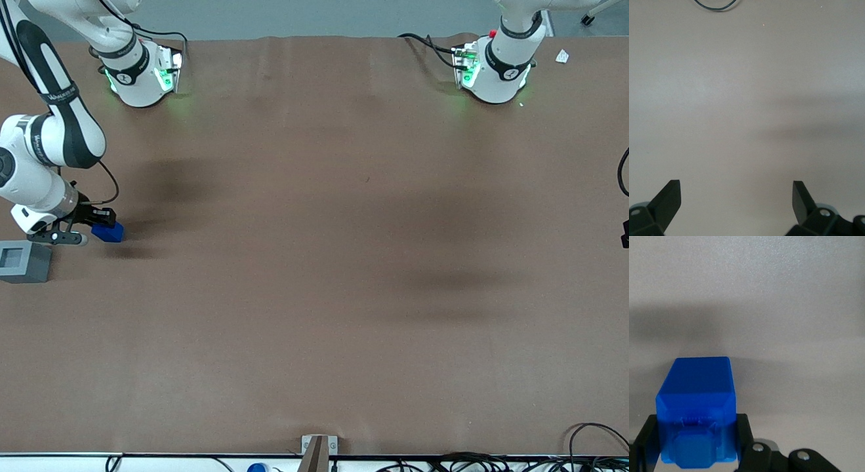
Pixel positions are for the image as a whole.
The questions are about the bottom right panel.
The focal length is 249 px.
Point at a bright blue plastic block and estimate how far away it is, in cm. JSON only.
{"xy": [697, 405], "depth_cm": 14.1}
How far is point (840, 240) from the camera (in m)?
0.18
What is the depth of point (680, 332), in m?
0.20
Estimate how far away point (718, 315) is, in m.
0.20
